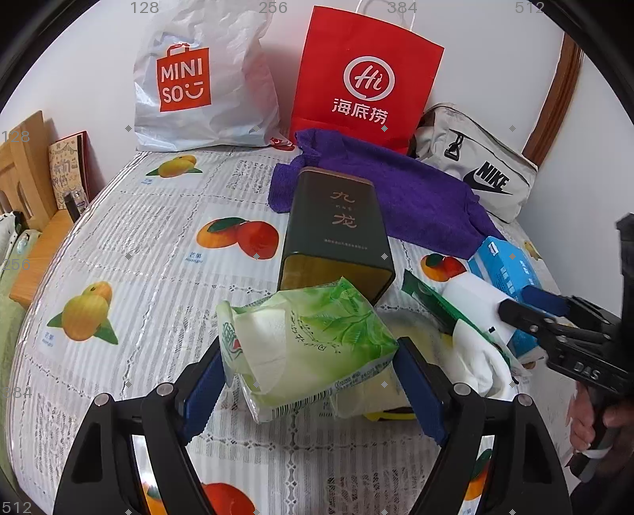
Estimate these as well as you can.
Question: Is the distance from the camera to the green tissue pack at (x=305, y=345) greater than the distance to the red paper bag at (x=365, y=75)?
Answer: Nope.

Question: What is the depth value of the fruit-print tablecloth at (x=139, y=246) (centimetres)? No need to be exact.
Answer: 20cm.

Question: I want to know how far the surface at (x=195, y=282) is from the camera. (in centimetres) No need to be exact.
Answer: 19cm.

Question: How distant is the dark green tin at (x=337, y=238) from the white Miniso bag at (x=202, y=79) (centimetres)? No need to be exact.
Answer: 29cm.

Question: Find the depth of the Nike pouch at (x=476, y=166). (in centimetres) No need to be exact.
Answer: 38cm.

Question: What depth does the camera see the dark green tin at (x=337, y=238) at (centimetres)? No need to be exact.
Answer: 17cm.

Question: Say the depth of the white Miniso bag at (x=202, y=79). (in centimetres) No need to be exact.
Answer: 22cm.

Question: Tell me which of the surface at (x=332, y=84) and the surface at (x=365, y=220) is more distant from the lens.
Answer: The surface at (x=332, y=84).

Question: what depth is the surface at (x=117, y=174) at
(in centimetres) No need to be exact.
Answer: 26cm.

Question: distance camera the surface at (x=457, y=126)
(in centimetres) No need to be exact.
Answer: 36cm.

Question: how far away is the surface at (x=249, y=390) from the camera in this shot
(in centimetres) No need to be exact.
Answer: 8cm.

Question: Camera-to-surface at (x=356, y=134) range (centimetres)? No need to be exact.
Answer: 38cm.

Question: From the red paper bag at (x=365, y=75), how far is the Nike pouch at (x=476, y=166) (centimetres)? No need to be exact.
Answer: 28cm.

